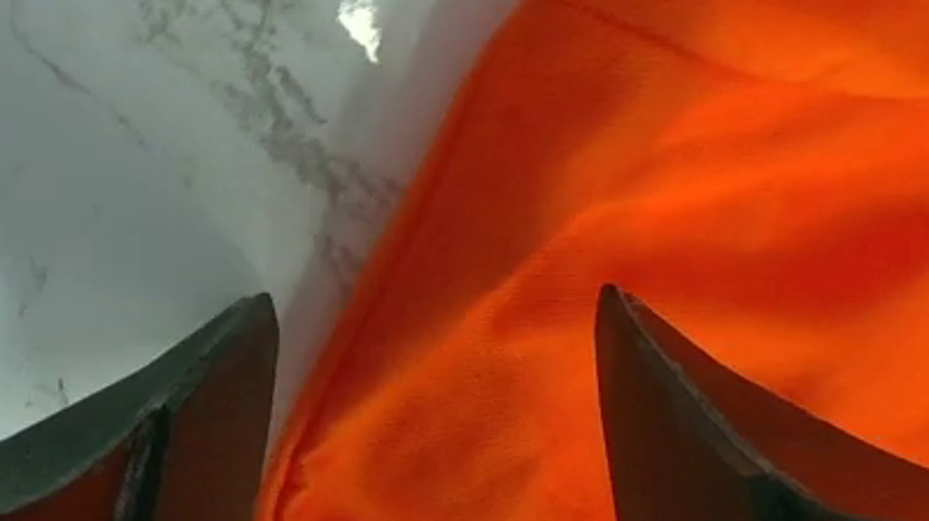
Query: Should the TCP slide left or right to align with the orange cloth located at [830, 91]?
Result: Right
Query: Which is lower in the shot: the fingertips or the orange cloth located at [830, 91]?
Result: The fingertips
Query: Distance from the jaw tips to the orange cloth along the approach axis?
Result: 40 mm
